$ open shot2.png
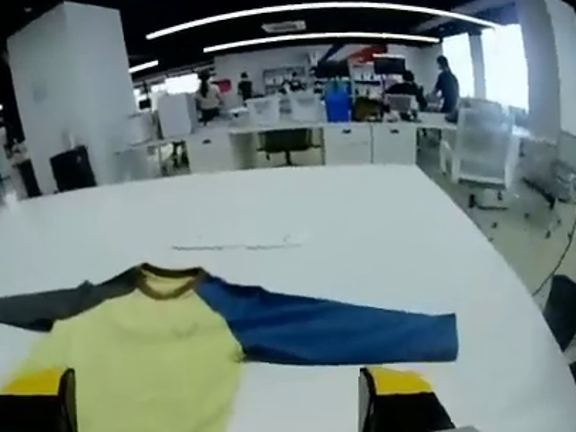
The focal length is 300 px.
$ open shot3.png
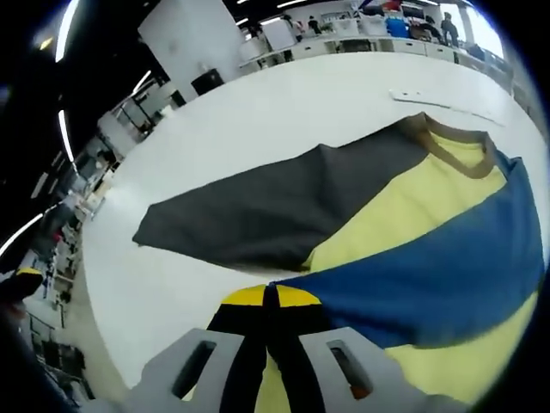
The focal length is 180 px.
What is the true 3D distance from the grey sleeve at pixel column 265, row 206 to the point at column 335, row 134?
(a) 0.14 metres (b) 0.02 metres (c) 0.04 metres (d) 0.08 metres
(a)

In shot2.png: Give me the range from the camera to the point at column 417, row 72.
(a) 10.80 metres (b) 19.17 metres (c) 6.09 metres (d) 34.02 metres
(c)

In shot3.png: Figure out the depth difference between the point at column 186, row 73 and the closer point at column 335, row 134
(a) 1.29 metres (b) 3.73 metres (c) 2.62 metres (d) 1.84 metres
(d)

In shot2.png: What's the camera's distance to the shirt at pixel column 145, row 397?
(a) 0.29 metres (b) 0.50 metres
(a)

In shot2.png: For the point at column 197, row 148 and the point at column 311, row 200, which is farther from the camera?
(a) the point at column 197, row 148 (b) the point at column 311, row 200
(a)

